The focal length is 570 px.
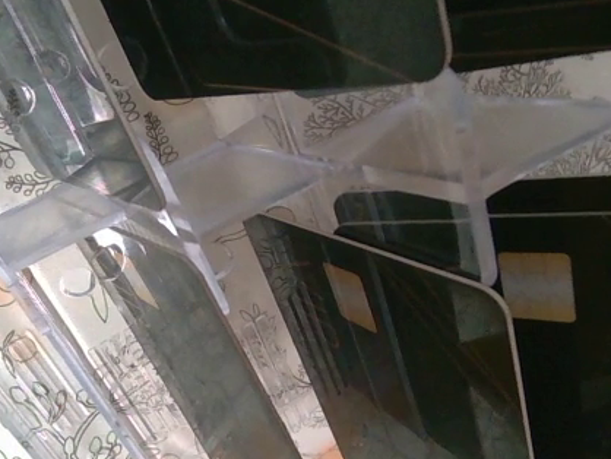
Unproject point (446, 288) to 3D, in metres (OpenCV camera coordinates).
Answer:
(0.017, 0.007, 0.069)

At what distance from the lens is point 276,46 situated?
0.064 meters

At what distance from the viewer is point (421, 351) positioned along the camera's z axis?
0.264 ft

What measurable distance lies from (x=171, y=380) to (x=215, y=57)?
0.359 feet

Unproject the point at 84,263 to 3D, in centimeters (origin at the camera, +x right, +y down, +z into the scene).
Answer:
(-5.5, 0.8, 13.8)

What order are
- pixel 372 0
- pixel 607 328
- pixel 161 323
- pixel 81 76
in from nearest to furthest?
pixel 372 0 → pixel 607 328 → pixel 81 76 → pixel 161 323

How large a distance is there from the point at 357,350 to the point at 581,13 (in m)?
0.058

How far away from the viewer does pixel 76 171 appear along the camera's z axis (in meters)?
0.129

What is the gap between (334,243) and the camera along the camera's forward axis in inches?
3.31

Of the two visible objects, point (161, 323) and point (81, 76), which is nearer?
point (81, 76)

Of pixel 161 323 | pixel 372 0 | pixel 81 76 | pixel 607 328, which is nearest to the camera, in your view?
pixel 372 0

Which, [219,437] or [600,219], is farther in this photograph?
[219,437]

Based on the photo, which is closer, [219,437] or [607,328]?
[607,328]

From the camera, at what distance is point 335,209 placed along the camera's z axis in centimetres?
8.2

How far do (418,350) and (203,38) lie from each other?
0.051 meters

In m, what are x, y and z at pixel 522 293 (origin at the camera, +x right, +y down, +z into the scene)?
(0.028, 0.008, 0.077)

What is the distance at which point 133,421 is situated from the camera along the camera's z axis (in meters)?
0.157

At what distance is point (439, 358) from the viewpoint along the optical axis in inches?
3.09

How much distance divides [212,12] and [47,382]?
11.3cm

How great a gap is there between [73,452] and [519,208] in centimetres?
13.8

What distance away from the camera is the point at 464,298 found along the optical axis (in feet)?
0.223

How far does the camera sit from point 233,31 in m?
0.068
